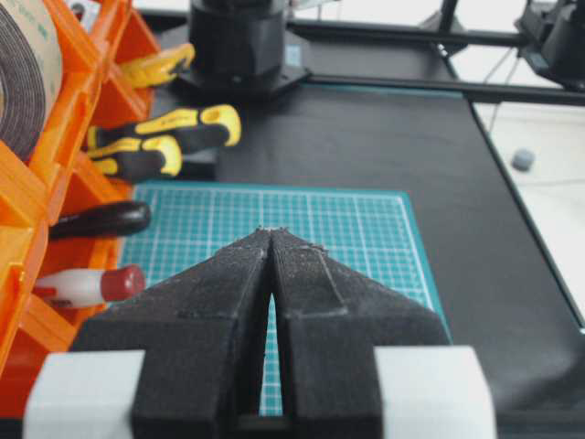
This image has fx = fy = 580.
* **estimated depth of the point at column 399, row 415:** 2.4 in
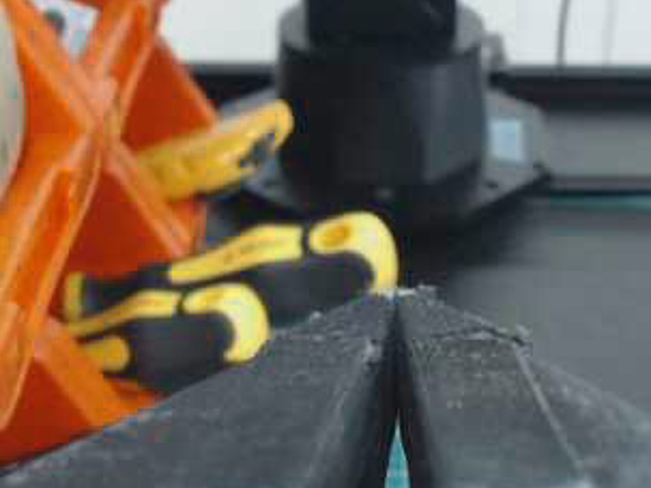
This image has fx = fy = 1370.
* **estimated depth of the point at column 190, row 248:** 17.7 in
